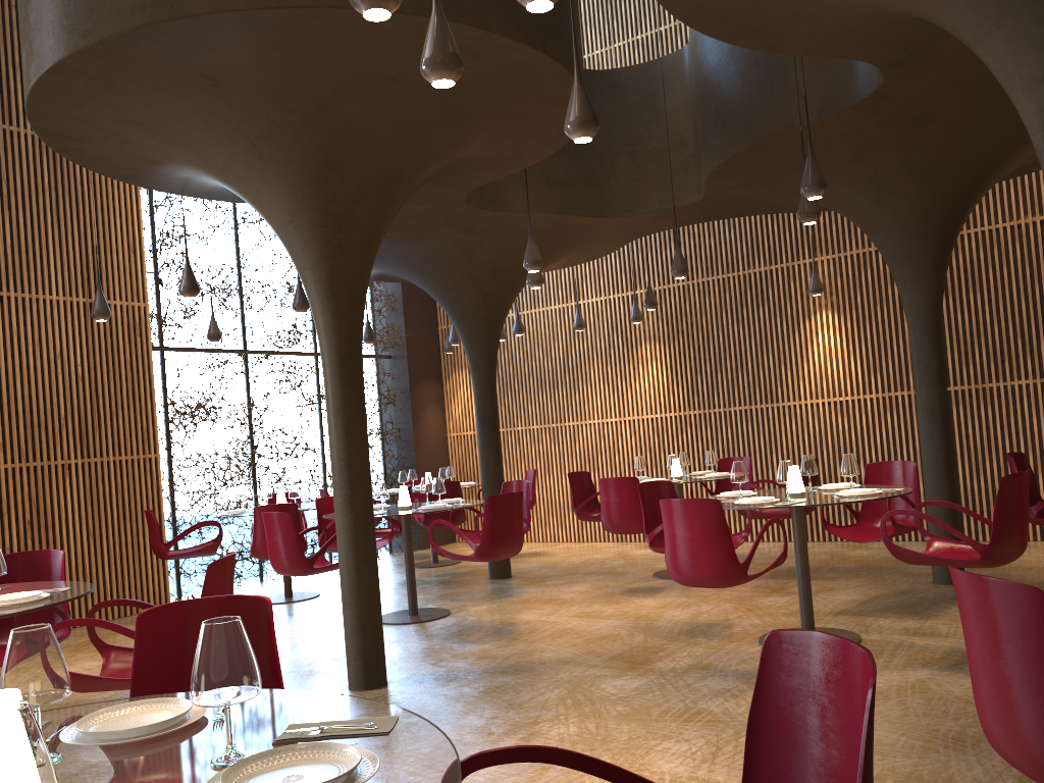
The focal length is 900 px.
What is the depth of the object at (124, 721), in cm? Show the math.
Edges: (59, 737), (205, 709)
Real size ≈ 36.0 cm
Size in pixels = √((205 − 59)² + (737 − 709)²) = 149 px
Distance from the camera = focal length × real size / size in pixels = 900 × 36.0 / 149 = 217.4 cm
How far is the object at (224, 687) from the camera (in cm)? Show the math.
Edges: (225, 616), (225, 767)
Real size ≈ 31.6 cm
Size in pixels = 767 − 616 = 151 px
Distance from the camera = focal length × real size / size in pixels = 900 × 31.6 / 151 = 188.3 cm
